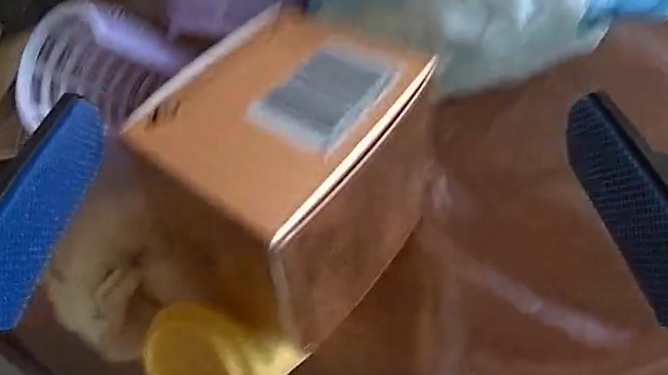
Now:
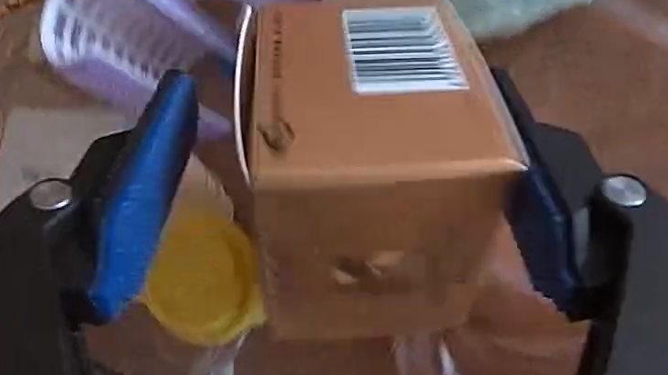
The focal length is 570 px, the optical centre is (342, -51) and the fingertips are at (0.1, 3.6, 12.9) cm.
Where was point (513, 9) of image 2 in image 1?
[516, 61]
